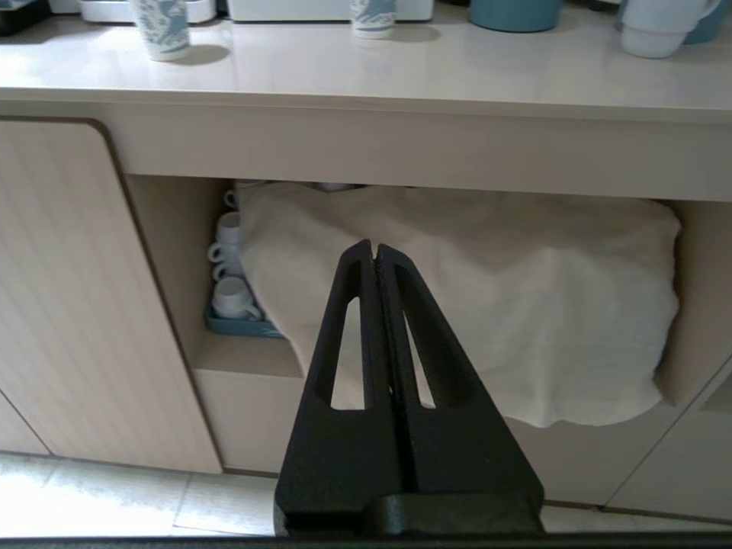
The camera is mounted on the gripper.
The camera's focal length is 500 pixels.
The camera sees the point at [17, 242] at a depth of twenty-six inches.
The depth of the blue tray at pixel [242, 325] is thirty-five inches.
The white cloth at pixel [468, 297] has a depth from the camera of thirty-one inches.
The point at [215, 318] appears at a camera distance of thirty-five inches.
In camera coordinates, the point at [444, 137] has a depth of twenty-one inches.
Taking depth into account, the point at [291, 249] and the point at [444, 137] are fifteen inches apart.
